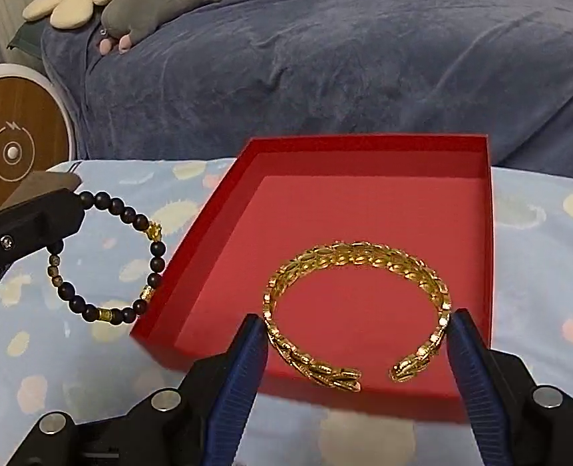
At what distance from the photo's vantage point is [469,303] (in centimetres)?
27.2

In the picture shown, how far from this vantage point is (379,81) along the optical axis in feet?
2.483

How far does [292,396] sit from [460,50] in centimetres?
67.6

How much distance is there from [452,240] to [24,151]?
48.00 inches

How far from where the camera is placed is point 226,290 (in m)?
0.351

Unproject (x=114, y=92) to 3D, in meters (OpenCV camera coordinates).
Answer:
(-0.516, -0.394, 1.073)

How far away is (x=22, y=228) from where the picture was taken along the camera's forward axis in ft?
0.419

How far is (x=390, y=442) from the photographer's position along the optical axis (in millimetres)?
225

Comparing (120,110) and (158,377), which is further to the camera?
(120,110)

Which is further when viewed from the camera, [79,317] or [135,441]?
[79,317]

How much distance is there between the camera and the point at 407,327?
277mm

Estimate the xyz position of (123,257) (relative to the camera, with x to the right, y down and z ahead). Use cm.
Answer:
(-17.7, 2.7, 41.9)

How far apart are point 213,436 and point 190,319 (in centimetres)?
27.1

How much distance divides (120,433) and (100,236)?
17.01 inches

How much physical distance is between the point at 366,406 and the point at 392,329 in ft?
0.225

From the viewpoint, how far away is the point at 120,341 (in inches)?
13.40

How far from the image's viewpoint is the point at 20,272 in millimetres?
458

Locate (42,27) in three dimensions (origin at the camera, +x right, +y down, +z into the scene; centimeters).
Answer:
(-85.3, -65.4, 107.2)

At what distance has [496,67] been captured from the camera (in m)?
0.635

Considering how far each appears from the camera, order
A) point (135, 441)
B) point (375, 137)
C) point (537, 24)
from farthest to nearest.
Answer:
point (537, 24) → point (375, 137) → point (135, 441)

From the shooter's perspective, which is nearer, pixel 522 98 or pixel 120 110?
pixel 522 98

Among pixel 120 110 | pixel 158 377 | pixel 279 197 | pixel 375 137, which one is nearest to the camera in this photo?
pixel 158 377

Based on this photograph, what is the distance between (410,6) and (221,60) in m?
0.445
